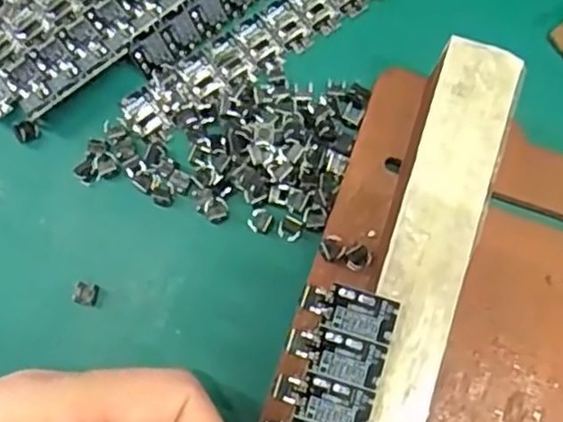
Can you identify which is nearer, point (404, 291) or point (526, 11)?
point (404, 291)

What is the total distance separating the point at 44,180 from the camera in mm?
222

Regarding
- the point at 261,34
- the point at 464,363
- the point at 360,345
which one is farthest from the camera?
the point at 261,34

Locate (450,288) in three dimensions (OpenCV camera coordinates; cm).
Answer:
(4.2, 1.9, 17.7)

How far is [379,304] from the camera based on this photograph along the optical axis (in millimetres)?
174

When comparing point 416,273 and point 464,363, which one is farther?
point 464,363

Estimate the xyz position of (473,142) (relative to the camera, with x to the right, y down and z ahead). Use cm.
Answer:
(4.9, -1.8, 18.3)

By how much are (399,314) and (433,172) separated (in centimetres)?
3.7

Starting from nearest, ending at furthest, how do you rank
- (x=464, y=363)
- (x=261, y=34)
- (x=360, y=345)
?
(x=360, y=345)
(x=464, y=363)
(x=261, y=34)

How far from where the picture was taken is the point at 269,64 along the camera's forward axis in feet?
0.748

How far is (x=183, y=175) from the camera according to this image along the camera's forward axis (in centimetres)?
21.8

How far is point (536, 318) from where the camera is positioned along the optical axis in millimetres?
208

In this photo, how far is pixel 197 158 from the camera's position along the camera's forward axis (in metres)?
0.218

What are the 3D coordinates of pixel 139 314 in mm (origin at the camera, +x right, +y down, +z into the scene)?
(-43, 31, 214)

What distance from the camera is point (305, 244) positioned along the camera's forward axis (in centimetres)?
21.6

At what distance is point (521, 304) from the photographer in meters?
0.209

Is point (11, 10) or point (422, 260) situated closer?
point (422, 260)

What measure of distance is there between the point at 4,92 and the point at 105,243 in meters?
0.057

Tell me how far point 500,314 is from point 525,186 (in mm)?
40

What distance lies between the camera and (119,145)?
0.219m

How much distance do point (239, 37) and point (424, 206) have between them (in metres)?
0.090

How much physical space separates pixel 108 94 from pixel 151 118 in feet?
0.055

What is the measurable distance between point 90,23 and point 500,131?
0.421 ft
